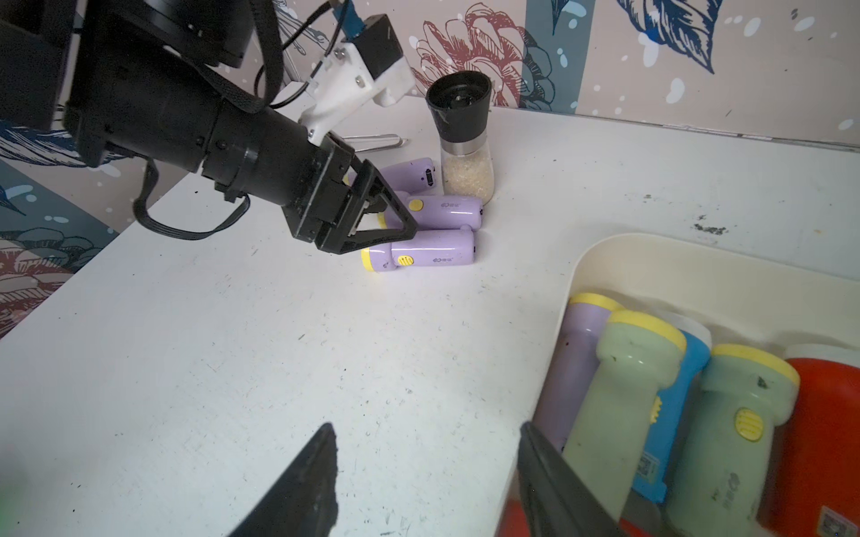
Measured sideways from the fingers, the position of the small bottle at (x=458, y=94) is 2.7 centimeters to the right.
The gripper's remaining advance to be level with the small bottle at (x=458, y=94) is 27.4 centimeters.
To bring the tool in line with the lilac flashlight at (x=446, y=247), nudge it right.
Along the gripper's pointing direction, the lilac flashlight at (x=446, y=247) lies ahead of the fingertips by 22.7 centimeters.
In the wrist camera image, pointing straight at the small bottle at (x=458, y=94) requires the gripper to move up.
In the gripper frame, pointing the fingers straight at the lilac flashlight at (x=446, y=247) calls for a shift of 1.7 centimeters to the right and 3.6 centimeters down.
